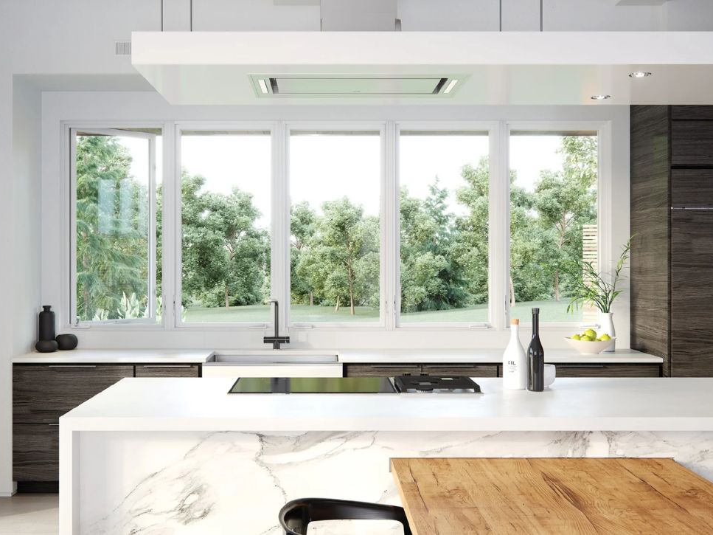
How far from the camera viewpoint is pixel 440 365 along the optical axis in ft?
13.4

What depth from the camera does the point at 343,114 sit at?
15.4 ft

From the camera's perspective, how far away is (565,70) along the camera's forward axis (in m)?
2.60

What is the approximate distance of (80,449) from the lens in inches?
92.2

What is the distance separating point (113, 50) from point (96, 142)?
0.74m

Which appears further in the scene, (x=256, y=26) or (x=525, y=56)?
(x=256, y=26)

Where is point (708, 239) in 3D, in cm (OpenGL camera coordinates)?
(211, 17, -424)

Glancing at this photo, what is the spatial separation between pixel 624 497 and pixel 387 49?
166cm

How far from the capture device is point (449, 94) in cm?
292

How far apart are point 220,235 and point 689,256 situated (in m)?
2.98

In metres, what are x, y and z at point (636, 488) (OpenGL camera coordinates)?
(0.78, -0.62, -1.96)

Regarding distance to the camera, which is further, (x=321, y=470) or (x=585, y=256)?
(x=585, y=256)

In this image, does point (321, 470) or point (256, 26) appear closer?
point (321, 470)

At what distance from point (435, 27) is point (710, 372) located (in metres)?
2.68

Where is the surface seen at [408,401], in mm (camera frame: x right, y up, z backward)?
(186, -483, -2503)

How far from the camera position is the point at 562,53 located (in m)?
2.52

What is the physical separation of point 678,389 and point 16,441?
360 cm

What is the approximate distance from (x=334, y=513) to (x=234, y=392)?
0.76m

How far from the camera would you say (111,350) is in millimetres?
4522

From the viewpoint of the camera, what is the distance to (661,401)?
2.52 metres

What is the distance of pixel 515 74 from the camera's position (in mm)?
2652
